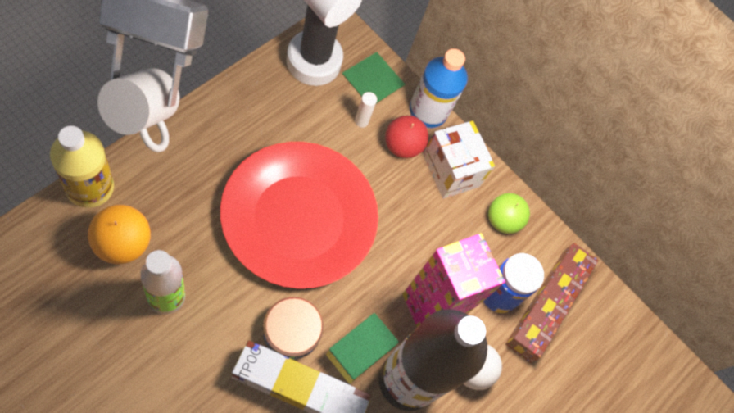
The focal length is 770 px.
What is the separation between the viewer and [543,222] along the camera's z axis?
1260 millimetres

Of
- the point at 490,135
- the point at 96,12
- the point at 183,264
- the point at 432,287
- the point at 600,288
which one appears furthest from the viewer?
the point at 96,12

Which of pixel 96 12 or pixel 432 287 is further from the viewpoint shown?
pixel 96 12

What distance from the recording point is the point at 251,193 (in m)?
1.18

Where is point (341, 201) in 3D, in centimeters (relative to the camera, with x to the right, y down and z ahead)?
(-4.0, -0.7, 120.6)

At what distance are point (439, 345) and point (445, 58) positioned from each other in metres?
0.47

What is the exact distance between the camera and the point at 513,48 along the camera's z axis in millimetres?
1657

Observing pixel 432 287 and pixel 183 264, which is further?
pixel 183 264

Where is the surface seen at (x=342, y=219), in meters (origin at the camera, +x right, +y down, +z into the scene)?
(-0.039, 0.020, 1.196)

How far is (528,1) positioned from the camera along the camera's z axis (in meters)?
1.54

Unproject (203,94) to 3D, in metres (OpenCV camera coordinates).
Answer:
(-0.262, -0.180, 1.241)

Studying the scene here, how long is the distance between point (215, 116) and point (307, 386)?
0.46 m

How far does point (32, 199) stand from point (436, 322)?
0.63m

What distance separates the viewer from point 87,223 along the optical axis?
1128 mm

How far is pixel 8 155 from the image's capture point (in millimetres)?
2095

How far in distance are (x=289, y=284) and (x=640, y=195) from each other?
87.4 centimetres

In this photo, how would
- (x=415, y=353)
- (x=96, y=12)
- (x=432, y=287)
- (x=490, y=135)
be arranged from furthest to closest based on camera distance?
(x=96, y=12) > (x=490, y=135) > (x=432, y=287) > (x=415, y=353)

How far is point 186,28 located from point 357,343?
483mm

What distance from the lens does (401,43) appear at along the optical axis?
96.88 inches

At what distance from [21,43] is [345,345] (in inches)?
64.42

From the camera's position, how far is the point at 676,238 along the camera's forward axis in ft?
5.37

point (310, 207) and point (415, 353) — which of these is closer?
point (415, 353)

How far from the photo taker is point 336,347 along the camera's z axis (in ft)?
3.55
